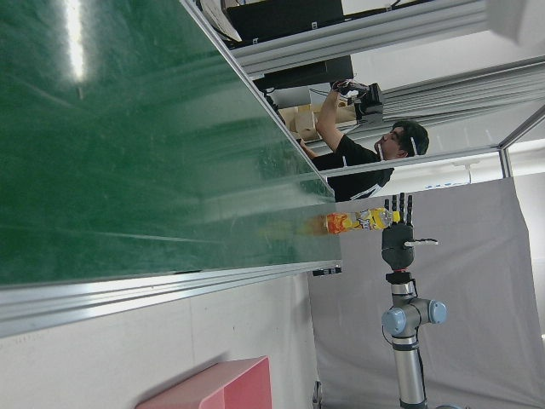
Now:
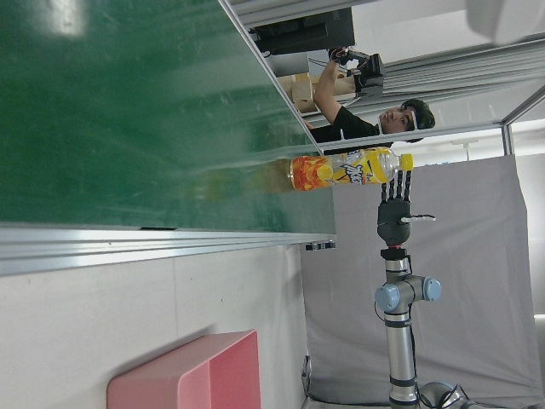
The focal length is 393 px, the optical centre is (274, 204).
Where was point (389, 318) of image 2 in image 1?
[397, 341]
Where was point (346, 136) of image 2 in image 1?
[348, 163]
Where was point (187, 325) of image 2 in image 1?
[203, 353]
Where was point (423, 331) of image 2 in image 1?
[432, 353]
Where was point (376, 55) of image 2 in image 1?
[375, 85]
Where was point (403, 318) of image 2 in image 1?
[410, 341]
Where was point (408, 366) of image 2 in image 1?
[417, 390]
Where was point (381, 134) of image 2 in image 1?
[382, 160]
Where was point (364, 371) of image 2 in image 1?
[375, 396]
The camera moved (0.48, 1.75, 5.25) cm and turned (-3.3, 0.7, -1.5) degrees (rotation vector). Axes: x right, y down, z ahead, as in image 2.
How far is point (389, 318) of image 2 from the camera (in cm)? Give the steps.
Match in image 1: (397, 341)
Lens distortion: small
Without the rotation = (397, 341) rotated by (3.3, -0.7, 1.5) degrees = (386, 319)
Shift in x = 386 - 389 = -3 px, too small to triangulate
Depth by eye ≈ 121.9 cm
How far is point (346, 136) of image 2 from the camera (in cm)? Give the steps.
Match in image 1: (348, 163)
Lens distortion: small
Without the rotation = (348, 163) rotated by (3.3, -0.7, 1.5) degrees = (345, 142)
Shift in y = 142 - 136 = 6 px, too small to triangulate
Depth by eye ≈ 187.3 cm
